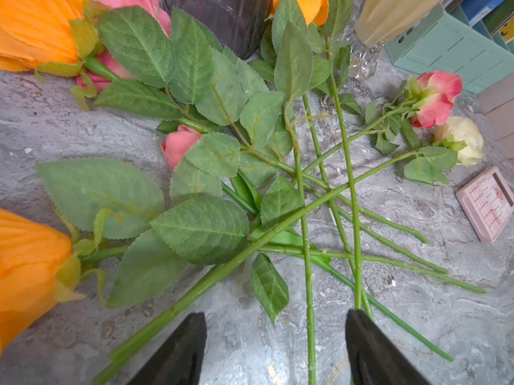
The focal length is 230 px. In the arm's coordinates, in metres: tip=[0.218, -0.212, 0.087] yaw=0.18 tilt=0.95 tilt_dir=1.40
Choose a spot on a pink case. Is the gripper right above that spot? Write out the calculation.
Pink case: pixel (488, 199)
Going straight down, the gripper lands at: (229, 309)
Offset right in the picture ≈ 0.398 m
Offset up in the picture ≈ 0.134 m
Picture right, in the arm's axes = (cos(yaw), sin(yaw)) = (cos(0.18), sin(0.18)) = (0.984, 0.179)
Picture up, in the arm's axes = (-sin(yaw), cos(yaw)) = (-0.179, 0.984)
Move = offset right × picture right + offset up × picture up = 0.398 × (0.984, 0.179) + 0.134 × (-0.179, 0.984) = (0.368, 0.203) m
Goal = tip + move = (0.218, -0.212) + (0.368, 0.203) = (0.586, -0.009) m
Length of the move = √(0.368² + 0.203²) = 0.420 m
Lined up (within 0.02 m)? 0.420 ≥ 0.02, so no
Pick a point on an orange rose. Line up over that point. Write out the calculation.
Orange rose: pixel (20, 268)
Going straight down, the gripper lands at: (229, 309)
Offset right in the picture ≈ -0.098 m
Offset up in the picture ≈ 0.019 m
Picture right, in the arm's axes = (cos(yaw), sin(yaw)) = (cos(0.18), sin(0.18)) = (0.984, 0.179)
Picture up, in the arm's axes = (-sin(yaw), cos(yaw)) = (-0.179, 0.984)
Move = offset right × picture right + offset up × picture up = -0.098 × (0.984, 0.179) + 0.019 × (-0.179, 0.984) = (-0.100, 0.001) m
Goal = tip + move = (0.218, -0.212) + (-0.100, 0.001) = (0.118, -0.211) m
Length of the move = √((-0.100)² + 0.001²) = 0.100 m
Lined up already (within 0.02 m)? 0.100 ≥ 0.02, so no
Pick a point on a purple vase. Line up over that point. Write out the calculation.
Purple vase: pixel (231, 8)
Going straight down, the gripper lands at: (229, 309)
Offset right in the picture ≈ -0.029 m
Offset up in the picture ≈ 0.205 m
Picture right, in the arm's axes = (cos(yaw), sin(yaw)) = (cos(0.18), sin(0.18)) = (0.984, 0.179)
Picture up, in the arm's axes = (-sin(yaw), cos(yaw)) = (-0.179, 0.984)
Move = offset right × picture right + offset up × picture up = -0.029 × (0.984, 0.179) + 0.205 × (-0.179, 0.984) = (-0.065, 0.197) m
Goal = tip + move = (0.218, -0.212) + (-0.065, 0.197) = (0.153, -0.015) m
Length of the move = √((-0.065)² + 0.197²) = 0.207 m
Lined up already (within 0.02 m)? 0.207 ≥ 0.02, so no
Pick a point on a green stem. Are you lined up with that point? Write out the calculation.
Green stem: pixel (306, 105)
Going straight down, the gripper lands at: (229, 309)
Offset right in the picture ≈ 0.068 m
Offset up in the picture ≈ 0.186 m
Picture right, in the arm's axes = (cos(yaw), sin(yaw)) = (cos(0.18), sin(0.18)) = (0.984, 0.179)
Picture up, in the arm's axes = (-sin(yaw), cos(yaw)) = (-0.179, 0.984)
Move = offset right × picture right + offset up × picture up = 0.068 × (0.984, 0.179) + 0.186 × (-0.179, 0.984) = (0.034, 0.195) m
Goal = tip + move = (0.218, -0.212) + (0.034, 0.195) = (0.252, -0.017) m
Length of the move = √(0.034² + 0.195²) = 0.198 m
Lined up (within 0.02 m)? 0.198 ≥ 0.02, so no
